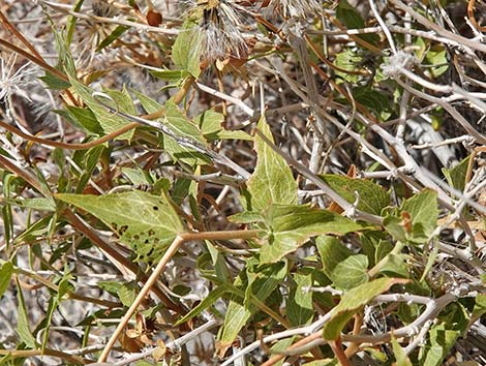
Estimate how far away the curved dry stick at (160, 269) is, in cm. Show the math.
Edge pixels: (97, 363), (257, 230)
Actual size ≈ 4.4 cm
Apparent size = sqrt((257 - 97)^2 + (363 - 230)^2) = 208 px
Focal length ≈ 1560 px
Depth = focal length * actual size / apparent size = 1560 * 4.4 / 208 = 33.0 cm
